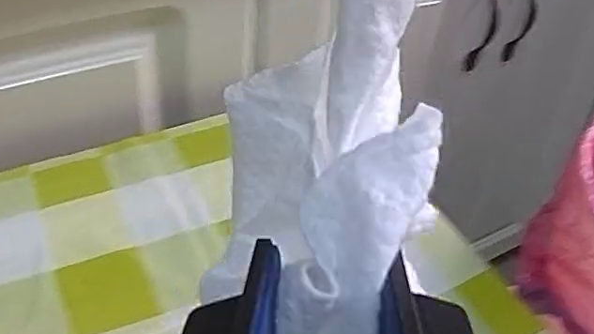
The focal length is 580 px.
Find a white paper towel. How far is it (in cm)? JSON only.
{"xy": [332, 178], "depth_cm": 12.7}
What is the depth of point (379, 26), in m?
0.132
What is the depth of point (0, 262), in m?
0.324
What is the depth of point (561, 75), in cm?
78.4
